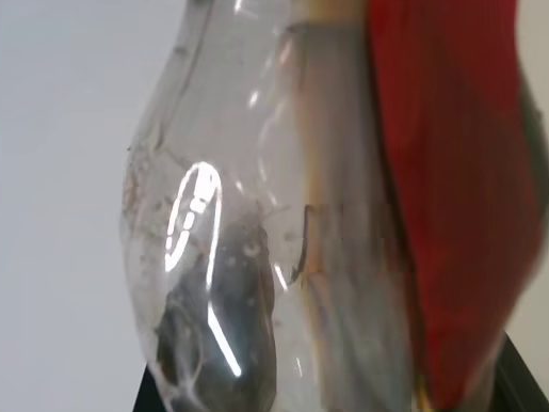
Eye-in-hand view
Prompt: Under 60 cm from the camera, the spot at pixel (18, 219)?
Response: yes

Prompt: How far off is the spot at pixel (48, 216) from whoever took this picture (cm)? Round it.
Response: 30

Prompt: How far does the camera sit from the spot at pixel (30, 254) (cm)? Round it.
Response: 30

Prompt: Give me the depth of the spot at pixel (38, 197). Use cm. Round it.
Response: 31

